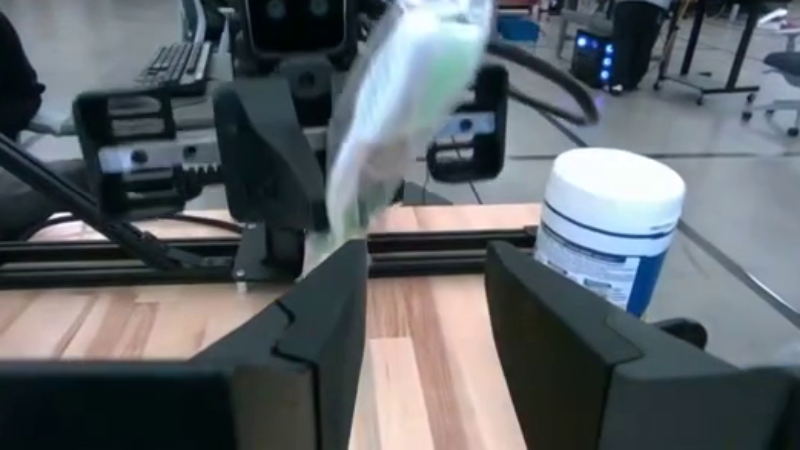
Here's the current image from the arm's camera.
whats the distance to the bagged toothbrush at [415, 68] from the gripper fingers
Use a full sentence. From the fingertips, the distance to the bagged toothbrush at [415, 68] comes to 0.042 meters.
